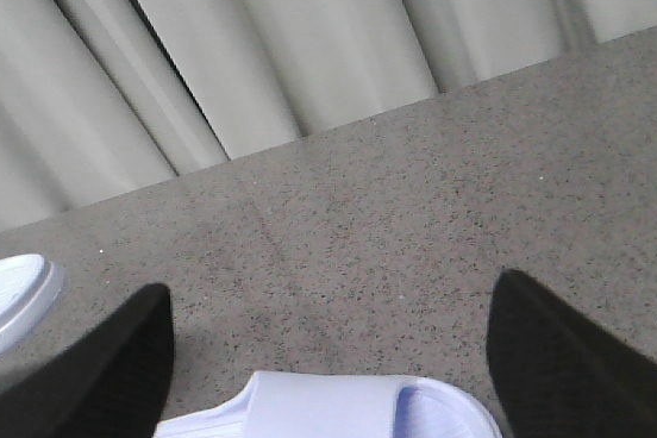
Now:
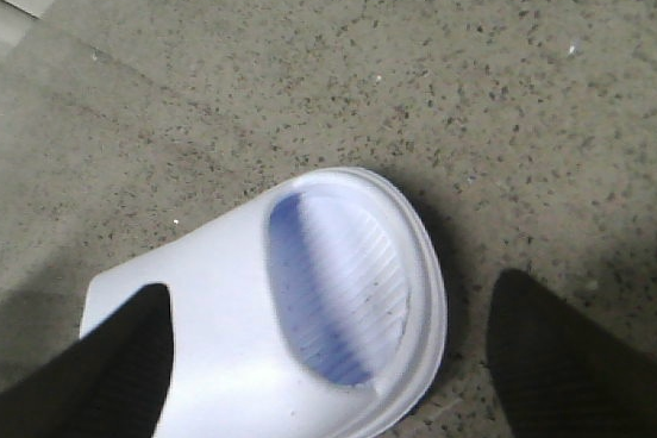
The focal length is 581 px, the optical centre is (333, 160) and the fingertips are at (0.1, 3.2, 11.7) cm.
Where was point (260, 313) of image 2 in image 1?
out of view
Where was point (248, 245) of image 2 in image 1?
[380, 405]
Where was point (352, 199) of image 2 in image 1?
[458, 411]
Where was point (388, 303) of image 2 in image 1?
out of view
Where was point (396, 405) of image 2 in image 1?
out of view
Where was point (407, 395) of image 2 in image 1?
out of view
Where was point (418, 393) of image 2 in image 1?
out of view
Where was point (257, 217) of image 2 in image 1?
[391, 390]
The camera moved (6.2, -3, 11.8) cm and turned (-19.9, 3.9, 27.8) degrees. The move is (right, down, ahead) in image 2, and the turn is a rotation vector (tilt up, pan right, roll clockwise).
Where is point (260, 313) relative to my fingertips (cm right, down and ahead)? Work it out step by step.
Match in image 1: out of view, so can't triangulate
Estimated depth ≈ 18.2 cm
Right of the camera = (x - centre x) × depth / focal length = (260 - 333) × 18.2 / 581 = -2.3 cm
Down from the camera = (y - centre y) × depth / focal length = (313 - 160) × 18.2 / 581 = 4.8 cm
Offset = (right, down, depth) - fingertips = (-2.3, 4.8, 18.2) - (0.1, 3.2, 11.7) = (-2.4, 1.6, 6.5) cm
Would closing now pinch that exact spot? no
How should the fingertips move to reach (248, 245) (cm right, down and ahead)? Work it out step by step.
Match in image 1: (380, 405)
Lens distortion: small
With the camera's turn undone = (380, 405) rotated by (19.9, -3.9, -27.8) degrees = (394, 160)
Parallax in x = 394 - 248 = 146 px
Pixels from centre = 394 - 333 = 61 px
Depth = (focal length × move right - pixels from centre × move ahead) / parallax = (581 × 6.2 - 61 × 11.8) / 146 = (3602.2 - 719.8) / 146 = 2882.4 / 146 = 19.7 cm
Right of the camera = (x - centre x) × depth / focal length = (248 - 333) × 19.7 / 581 = -2.9 cm
Down from the camera = (y - centre y) × depth / focal length = (245 - 160) × 19.7 / 581 = 2.9 cm
Offset = (right, down, depth) - fingertips = (-2.9, 2.9, 19.7) - (0.1, 3.2, 11.7) = (-3.0, -0.3, 8.0) cm
Would closing now pinch that exact spot? no
